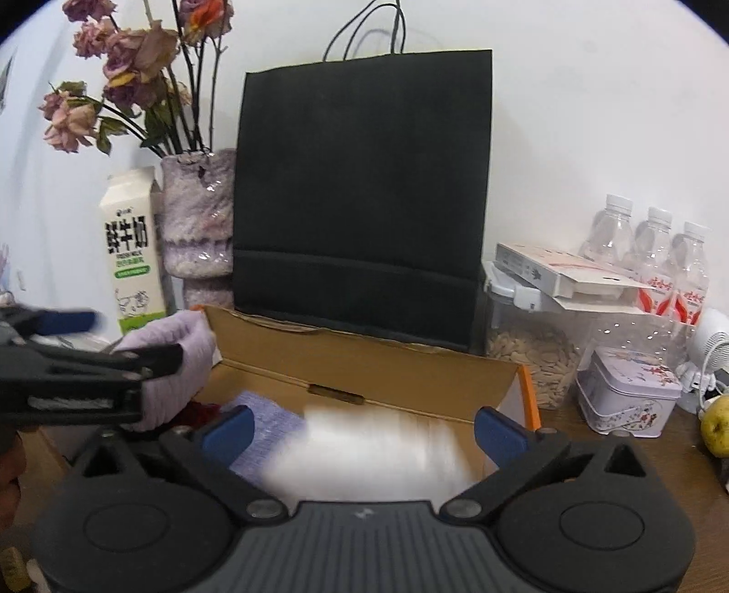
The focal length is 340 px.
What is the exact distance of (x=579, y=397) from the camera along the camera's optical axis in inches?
12.15

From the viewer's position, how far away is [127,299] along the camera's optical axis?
0.349 metres

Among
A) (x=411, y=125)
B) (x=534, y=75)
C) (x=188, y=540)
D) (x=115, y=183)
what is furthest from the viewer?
(x=115, y=183)

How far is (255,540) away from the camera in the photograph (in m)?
0.046

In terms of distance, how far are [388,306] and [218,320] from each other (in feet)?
0.601

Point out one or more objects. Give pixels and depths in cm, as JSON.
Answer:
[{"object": "open cardboard box", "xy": [365, 370], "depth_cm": 30.3}]

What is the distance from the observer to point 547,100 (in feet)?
0.903

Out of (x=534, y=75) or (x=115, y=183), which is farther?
(x=115, y=183)

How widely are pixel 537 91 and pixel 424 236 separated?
23.8cm

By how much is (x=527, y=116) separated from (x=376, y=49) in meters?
0.194

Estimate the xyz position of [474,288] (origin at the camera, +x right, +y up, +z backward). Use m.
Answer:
(0.091, 0.034, -0.273)

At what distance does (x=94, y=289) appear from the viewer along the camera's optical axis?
2.072ft

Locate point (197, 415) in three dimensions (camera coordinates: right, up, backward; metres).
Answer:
(-0.129, -0.066, -0.231)

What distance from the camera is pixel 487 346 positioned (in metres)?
0.304

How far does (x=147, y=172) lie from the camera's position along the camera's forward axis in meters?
0.326

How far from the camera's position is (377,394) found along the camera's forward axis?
0.309 metres

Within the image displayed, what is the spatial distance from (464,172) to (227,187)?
24.5 centimetres

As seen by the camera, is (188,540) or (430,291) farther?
(430,291)
